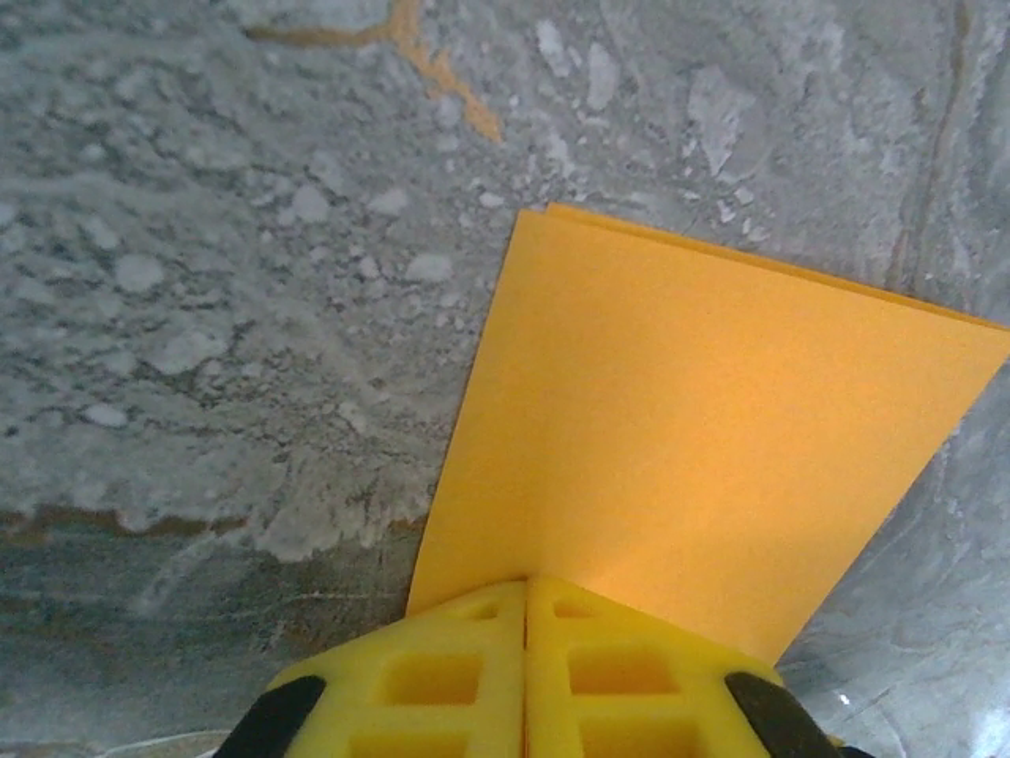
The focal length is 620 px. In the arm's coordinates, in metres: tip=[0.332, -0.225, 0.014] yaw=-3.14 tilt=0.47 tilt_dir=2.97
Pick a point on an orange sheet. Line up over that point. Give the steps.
Orange sheet: pixel (696, 422)
Going straight down, the gripper lands at: (518, 608)
Error right in the image ≈ 0.026 m
Error up in the image ≈ 0.029 m
Image right, in the arm's axes = (cos(yaw), sin(yaw)) = (cos(-3.14), sin(-3.14)) = (-1.000, -0.002)
Image up, in the arm's axes = (-sin(yaw), cos(yaw)) = (0.002, -1.000)
Move = error right × image right + error up × image up = 0.026 × (-1.000, -0.002) + 0.029 × (0.002, -1.000) = (-0.026, -0.029) m
Goal = tip + move = (0.332, -0.225) + (-0.026, -0.029) = (0.306, -0.254) m
Distance to move = √((-0.026)² + (-0.029)²) = 0.039 m
Lined up already (within 0.02 m)? 0.039 ≥ 0.02, so no
